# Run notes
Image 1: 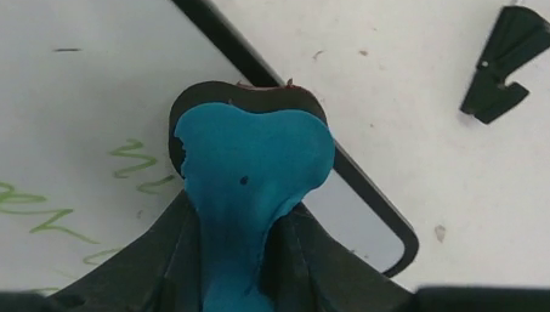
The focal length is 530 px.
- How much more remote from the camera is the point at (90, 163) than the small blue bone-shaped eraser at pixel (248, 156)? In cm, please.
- ~2.6 cm
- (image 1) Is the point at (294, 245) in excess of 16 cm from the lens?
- no
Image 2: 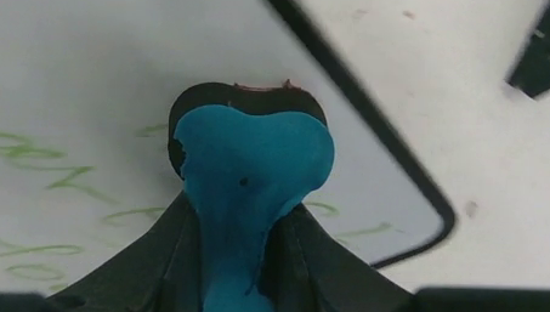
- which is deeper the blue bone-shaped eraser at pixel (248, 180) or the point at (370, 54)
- the point at (370, 54)
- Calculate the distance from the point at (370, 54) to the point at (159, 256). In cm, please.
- ~20.8 cm
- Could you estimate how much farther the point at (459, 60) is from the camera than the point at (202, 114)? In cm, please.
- ~18.4 cm
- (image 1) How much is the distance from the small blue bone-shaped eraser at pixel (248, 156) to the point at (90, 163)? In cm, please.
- ~5.2 cm
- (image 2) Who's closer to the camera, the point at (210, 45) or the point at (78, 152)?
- the point at (210, 45)
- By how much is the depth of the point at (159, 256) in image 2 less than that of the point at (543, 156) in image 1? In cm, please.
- 27.7 cm
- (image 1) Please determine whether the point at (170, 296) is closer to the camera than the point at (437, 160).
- yes
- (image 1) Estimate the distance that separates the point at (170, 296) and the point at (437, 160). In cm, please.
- ~27.9 cm
